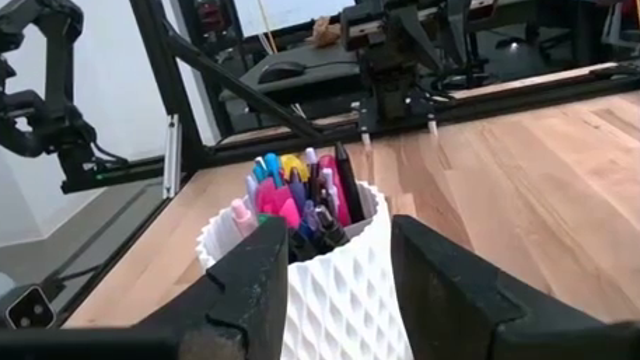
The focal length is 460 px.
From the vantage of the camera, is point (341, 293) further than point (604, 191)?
No

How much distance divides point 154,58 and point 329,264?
636mm

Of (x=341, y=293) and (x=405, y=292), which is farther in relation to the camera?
(x=341, y=293)

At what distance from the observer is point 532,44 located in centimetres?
329.9

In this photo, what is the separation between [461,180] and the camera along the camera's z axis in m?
0.551

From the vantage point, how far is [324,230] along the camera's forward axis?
9.32 inches

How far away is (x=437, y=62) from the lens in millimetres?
471

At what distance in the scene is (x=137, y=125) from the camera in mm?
2826

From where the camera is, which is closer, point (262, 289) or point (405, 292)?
point (262, 289)

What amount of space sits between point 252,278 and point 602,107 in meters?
0.728

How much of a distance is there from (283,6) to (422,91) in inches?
80.26

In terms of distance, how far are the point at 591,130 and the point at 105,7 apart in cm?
267.5

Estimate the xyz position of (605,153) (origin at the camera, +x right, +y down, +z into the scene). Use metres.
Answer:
(0.326, -0.031, 0.530)

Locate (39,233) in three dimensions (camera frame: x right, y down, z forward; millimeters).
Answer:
(-1718, 326, 2720)

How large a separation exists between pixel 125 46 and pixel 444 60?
259.5 cm

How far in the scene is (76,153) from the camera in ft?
2.735

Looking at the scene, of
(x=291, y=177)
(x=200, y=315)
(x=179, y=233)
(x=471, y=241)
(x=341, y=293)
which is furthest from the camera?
(x=179, y=233)

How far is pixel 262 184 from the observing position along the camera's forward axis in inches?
11.19

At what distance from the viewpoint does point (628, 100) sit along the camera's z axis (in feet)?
2.181

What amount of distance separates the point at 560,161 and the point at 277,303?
53.7cm

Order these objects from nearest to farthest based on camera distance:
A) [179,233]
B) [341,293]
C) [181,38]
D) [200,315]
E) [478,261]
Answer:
[200,315] < [478,261] < [341,293] < [179,233] < [181,38]

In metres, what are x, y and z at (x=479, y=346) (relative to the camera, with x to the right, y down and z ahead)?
(0.023, 0.024, 0.068)

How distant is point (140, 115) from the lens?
2807mm
